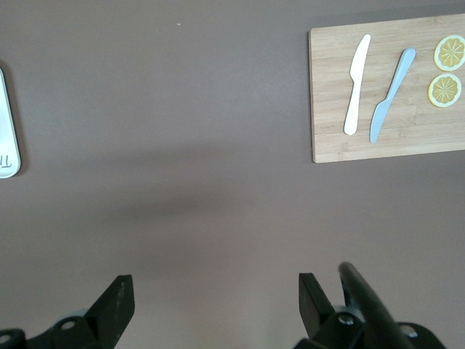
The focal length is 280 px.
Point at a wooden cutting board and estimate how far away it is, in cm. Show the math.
Position in the image: (385, 94)
Endpoints: (382, 22), (394, 155)
Span in pixels = √((394 - 382)² + (155 - 22)²) = 134 px
Actual span ≈ 23.7 cm
Depth = focal length · actual span / span in pixels = 280 · 23.7 / 134 = 49.5 cm
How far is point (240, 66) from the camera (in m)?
0.506
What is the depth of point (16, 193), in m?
0.551
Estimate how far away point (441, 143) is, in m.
0.527
